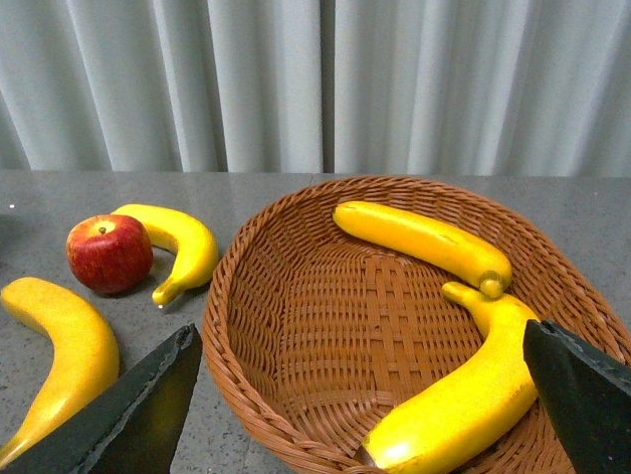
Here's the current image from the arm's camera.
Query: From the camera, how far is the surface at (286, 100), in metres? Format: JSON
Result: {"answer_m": 0.597}
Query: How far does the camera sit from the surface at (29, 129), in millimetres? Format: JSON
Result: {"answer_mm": 625}
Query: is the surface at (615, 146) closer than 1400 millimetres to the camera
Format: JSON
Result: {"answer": true}
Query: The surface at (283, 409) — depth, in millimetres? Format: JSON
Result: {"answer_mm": 244}
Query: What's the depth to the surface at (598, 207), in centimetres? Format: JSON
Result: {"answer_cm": 51.4}
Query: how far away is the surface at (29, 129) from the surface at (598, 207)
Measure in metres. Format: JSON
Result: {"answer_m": 0.833}
